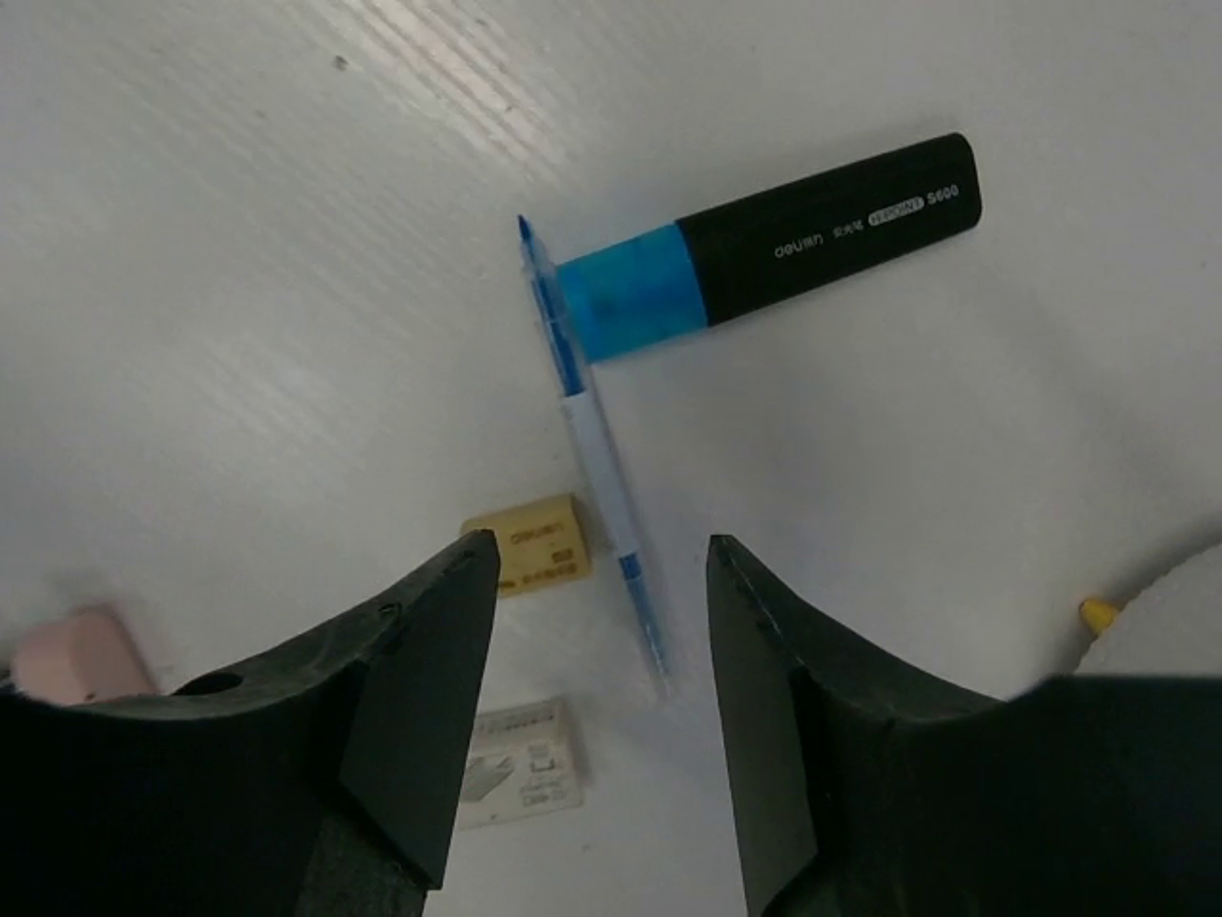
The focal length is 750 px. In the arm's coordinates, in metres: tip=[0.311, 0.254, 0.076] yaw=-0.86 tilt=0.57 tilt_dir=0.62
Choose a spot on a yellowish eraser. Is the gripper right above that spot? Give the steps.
Yellowish eraser: at (529, 547)
Going straight down, the gripper lands at: (595, 457)
Gap right in the picture ≈ -0.019 m
Gap up in the picture ≈ -0.022 m
Picture right, in the arm's axes = (cos(yaw), sin(yaw)) = (cos(-0.86), sin(-0.86)) = (0.652, -0.758)
Picture up, in the arm's axes = (-sin(yaw), cos(yaw)) = (0.758, 0.652)
Move = gap right × picture right + gap up × picture up = -0.019 × (0.652, -0.758) + (-0.022) × (0.758, 0.652) = (-0.029, 0.000) m
Target = tip + move = (0.311, 0.254) + (-0.029, 0.000) = (0.282, 0.254) m
Length of the move = √((-0.029)² + 0.000²) = 0.029 m
Lined up (within 0.02 m)? 0.029 ≥ 0.02, so no
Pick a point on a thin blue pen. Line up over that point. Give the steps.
Thin blue pen: at (590, 438)
Going straight down, the gripper lands at: (595, 457)
Gap right in the picture ≈ -0.001 m
Gap up in the picture ≈ 0.006 m
Picture right, in the arm's axes = (cos(yaw), sin(yaw)) = (cos(-0.86), sin(-0.86)) = (0.652, -0.758)
Picture up, in the arm's axes = (-sin(yaw), cos(yaw)) = (0.758, 0.652)
Move = gap right × picture right + gap up × picture up = -0.001 × (0.652, -0.758) + 0.006 × (0.758, 0.652) = (0.004, 0.005) m
Target = tip + move = (0.311, 0.254) + (0.004, 0.005) = (0.315, 0.259) m
Length of the move = √(0.004² + 0.005²) = 0.006 m
Lined up before moving (within 0.02 m)? 0.006 < 0.02, so yes
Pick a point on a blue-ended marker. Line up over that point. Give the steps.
Blue-ended marker: at (781, 251)
Going straight down, the gripper lands at: (595, 457)
Gap right in the picture ≈ 0.045 m
Gap up in the picture ≈ 0.056 m
Picture right, in the arm's axes = (cos(yaw), sin(yaw)) = (cos(-0.86), sin(-0.86)) = (0.652, -0.758)
Picture up, in the arm's axes = (-sin(yaw), cos(yaw)) = (0.758, 0.652)
Move = gap right × picture right + gap up × picture up = 0.045 × (0.652, -0.758) + 0.056 × (0.758, 0.652) = (0.072, 0.002) m
Target = tip + move = (0.311, 0.254) + (0.072, 0.002) = (0.383, 0.256) m
Length of the move = √(0.072² + 0.002²) = 0.072 m
Lined up before moving (within 0.02 m)? 0.072 ≥ 0.02, so no
